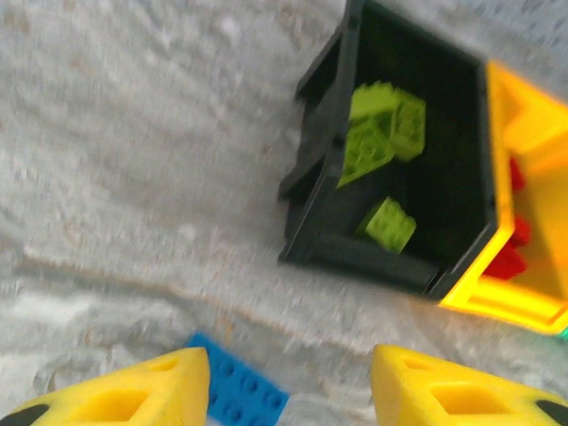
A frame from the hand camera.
Q: To move the view from the lime green brick near (386,224) over to the blue lego near (247,403), should the frame pan right or left?
A: left
Q: A tray lid slides in from the camera's right side. Which is hidden first: the blue lego near (247,403) or the lime green brick near (386,224)?
A: the lime green brick
Q: To tow the black bin near (444,188) toward the nearer side edge of the picture, do you pull it left?
A: no
